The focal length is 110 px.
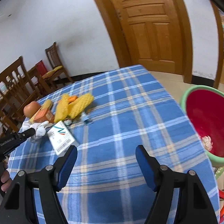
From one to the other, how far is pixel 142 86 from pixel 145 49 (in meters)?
1.307

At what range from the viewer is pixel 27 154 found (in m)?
0.212

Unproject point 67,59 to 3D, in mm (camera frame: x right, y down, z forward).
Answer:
(-775, -958, 1586)

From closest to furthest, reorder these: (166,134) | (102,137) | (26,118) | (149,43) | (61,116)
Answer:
(166,134), (102,137), (61,116), (26,118), (149,43)

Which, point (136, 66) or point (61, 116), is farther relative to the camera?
point (136, 66)

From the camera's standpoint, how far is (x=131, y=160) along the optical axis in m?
0.150

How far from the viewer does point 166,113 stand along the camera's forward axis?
195 mm

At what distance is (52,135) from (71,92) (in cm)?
21.6

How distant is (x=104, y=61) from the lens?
141.0cm

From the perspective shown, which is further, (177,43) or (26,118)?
(177,43)

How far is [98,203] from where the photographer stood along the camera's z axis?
0.111m

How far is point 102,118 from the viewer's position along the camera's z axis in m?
0.234

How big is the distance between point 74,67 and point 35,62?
128.4 centimetres

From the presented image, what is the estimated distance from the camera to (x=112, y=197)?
0.377ft

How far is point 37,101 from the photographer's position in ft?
1.469

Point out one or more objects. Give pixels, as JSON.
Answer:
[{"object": "red bin", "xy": [212, 120]}]

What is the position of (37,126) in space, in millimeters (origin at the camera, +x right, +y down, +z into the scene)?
(-175, 31, 205)

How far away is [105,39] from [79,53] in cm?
52.1
